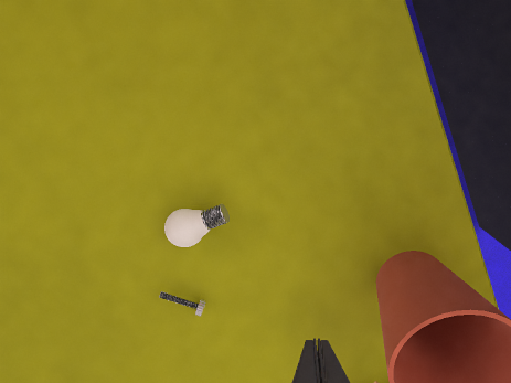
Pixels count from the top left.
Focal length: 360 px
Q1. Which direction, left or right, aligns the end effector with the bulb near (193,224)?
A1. left

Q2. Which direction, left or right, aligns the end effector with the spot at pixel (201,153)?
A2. left

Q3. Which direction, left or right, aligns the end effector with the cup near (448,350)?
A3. right

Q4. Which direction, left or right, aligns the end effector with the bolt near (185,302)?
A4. left

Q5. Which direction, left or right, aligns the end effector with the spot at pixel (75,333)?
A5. left

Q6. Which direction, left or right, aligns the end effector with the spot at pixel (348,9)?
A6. right

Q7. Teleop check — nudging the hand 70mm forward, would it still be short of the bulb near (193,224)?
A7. yes

